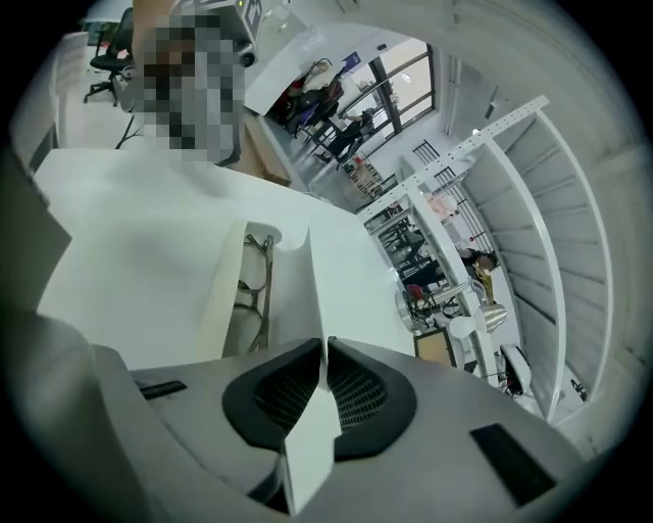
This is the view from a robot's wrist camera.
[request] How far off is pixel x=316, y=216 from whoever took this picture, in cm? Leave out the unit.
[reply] 34.2
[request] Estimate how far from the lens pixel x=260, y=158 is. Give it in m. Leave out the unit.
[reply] 1.418
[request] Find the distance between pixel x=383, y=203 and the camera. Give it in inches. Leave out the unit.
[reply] 24.1
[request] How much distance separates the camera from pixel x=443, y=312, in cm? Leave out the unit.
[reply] 103.4
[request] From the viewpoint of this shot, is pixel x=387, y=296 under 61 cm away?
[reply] Yes.
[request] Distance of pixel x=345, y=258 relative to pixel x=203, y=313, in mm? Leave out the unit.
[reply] 286
